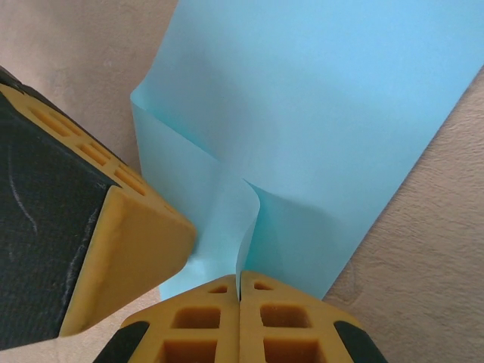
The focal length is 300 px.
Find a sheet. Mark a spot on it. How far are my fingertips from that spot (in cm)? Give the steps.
Where the fingertips would meet: pixel (242, 287), depth: about 9.4 cm
Sheet: pixel (318, 113), depth: about 8.6 cm
Ahead = object depth - fingertip depth = 8.6 - 9.4 = -0.8 cm
Right of the fingertips: about 2.2 cm
Down from the fingertips: about -5.3 cm
Total distance = sqrt(ahead^2 + right^2 + down^2) = sqrt((-0.8)^2 + 2.2^2 + (-5.3)^2) = 5.8 cm
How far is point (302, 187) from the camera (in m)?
0.088
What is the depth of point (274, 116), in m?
0.093
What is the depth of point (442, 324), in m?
0.071
